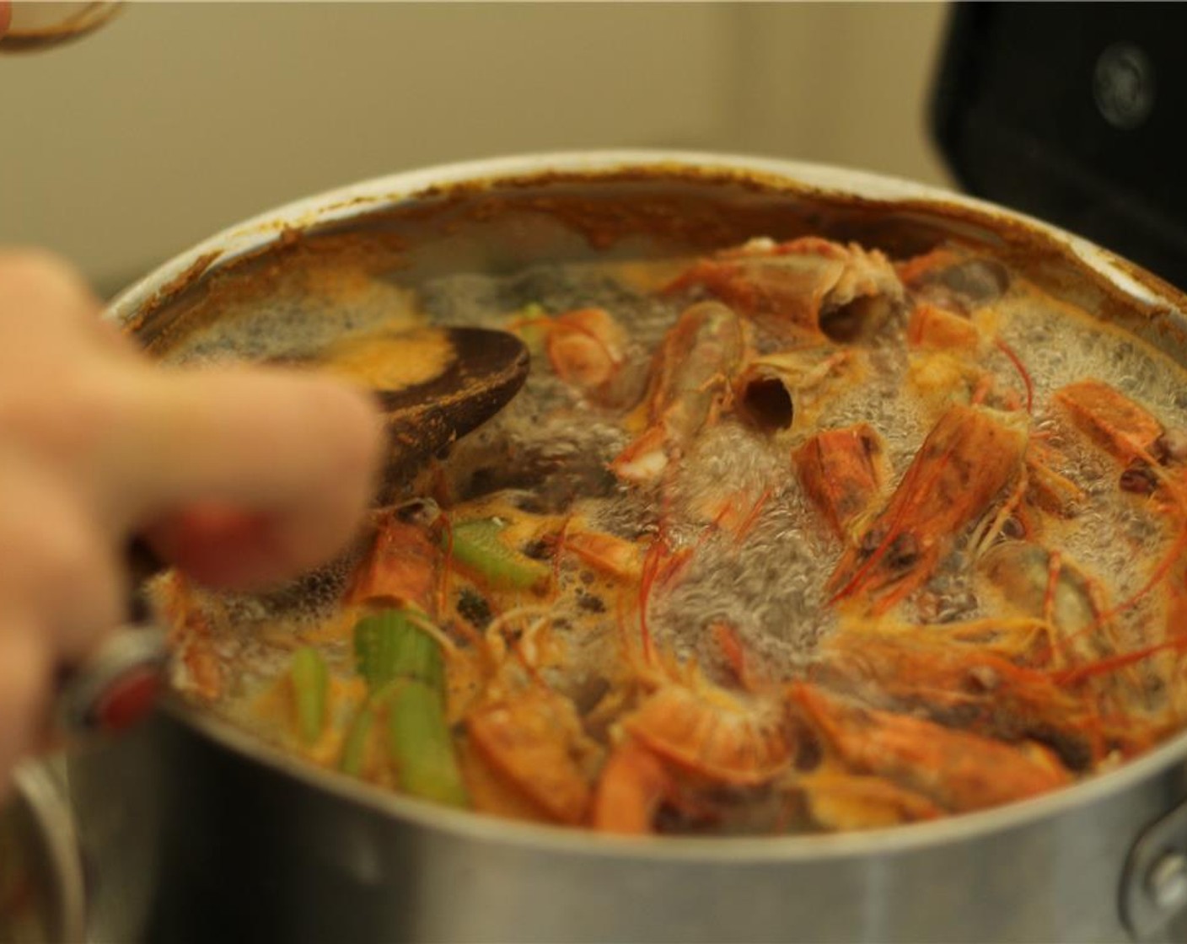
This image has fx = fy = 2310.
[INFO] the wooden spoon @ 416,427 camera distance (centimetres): 54.0
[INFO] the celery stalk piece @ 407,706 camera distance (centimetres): 47.5
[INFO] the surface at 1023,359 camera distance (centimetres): 60.2
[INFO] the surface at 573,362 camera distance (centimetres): 60.4
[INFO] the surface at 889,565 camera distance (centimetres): 52.1
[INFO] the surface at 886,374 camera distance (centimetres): 59.4
